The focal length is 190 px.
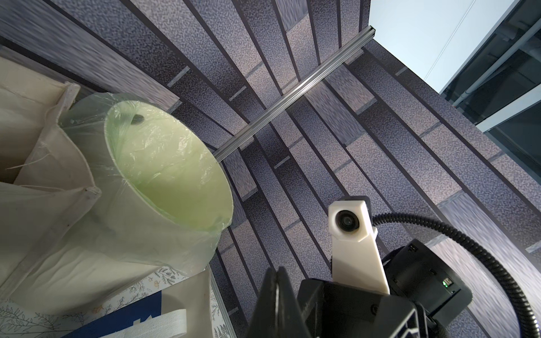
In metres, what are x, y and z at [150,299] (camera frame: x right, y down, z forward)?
(-0.181, 0.182, 0.280)

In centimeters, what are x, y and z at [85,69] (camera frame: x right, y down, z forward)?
(-37.3, -18.2, 37.6)

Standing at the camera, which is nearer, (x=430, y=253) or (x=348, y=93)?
(x=430, y=253)

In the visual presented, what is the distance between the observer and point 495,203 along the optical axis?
50.7 centimetres

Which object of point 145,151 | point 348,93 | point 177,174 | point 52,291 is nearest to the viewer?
point 52,291

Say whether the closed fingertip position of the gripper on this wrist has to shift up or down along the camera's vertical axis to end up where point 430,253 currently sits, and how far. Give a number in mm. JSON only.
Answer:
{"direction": "down", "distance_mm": 38}

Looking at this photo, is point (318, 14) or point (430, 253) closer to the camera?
point (430, 253)

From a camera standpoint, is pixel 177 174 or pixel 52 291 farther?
pixel 177 174

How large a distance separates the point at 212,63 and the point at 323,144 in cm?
43.2

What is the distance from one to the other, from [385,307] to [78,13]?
55.7 cm

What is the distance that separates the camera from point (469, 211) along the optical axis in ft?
1.711

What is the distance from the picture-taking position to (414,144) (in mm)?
594

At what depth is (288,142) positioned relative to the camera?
73.8cm

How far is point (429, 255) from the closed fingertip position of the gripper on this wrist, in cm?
21.0

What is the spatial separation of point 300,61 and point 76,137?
25.13 inches

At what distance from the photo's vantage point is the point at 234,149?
806 millimetres

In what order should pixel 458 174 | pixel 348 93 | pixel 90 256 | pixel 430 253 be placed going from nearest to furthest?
pixel 430 253
pixel 90 256
pixel 458 174
pixel 348 93

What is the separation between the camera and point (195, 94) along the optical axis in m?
0.552

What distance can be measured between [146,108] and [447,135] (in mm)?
787

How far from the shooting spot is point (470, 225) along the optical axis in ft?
1.694

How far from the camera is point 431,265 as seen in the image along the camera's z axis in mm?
203

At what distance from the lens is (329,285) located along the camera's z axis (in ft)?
0.573

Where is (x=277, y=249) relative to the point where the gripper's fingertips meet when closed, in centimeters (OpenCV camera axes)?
(1.5, 22.0, 57.5)

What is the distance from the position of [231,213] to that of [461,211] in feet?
2.046

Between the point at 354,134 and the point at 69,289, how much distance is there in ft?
2.465

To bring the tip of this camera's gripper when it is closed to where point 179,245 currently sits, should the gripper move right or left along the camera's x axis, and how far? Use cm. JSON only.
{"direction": "left", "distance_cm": 13.2}

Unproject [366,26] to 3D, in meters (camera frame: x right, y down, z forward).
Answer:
(0.346, -0.494, 0.706)
